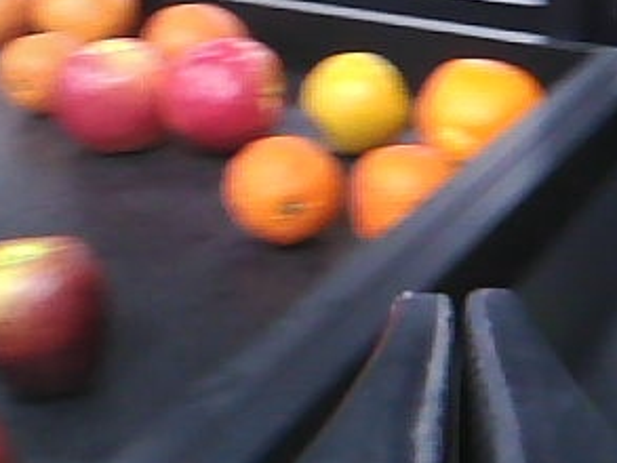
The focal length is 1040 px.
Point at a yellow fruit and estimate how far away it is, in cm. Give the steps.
Location: (354, 95)
Endpoints: (320, 129), (396, 69)
Size in pixels = √((396 − 320)² + (129 − 69)²) = 97 px
Physical size ≈ 7.8 cm
Depth = focal length × physical size / size in pixels = 1040 × 7.8 / 97 = 83.6 cm
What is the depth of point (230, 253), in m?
0.715
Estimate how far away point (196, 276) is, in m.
0.688
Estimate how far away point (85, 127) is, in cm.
84.2
